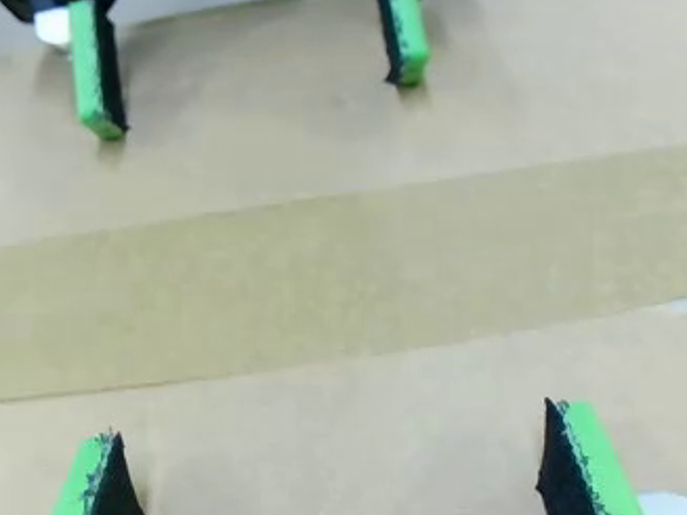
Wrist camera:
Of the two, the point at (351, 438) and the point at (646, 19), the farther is the point at (646, 19).
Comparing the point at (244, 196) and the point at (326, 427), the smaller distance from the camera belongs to the point at (326, 427).
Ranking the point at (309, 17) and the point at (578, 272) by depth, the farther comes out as the point at (309, 17).
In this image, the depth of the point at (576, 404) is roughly 12.9 centimetres.
